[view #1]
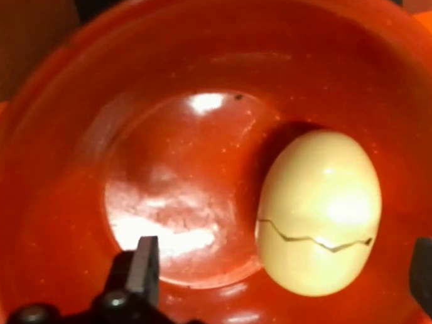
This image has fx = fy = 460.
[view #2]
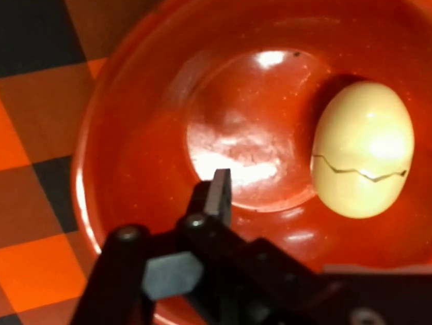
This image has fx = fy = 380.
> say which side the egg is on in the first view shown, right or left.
right
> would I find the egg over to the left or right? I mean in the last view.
right
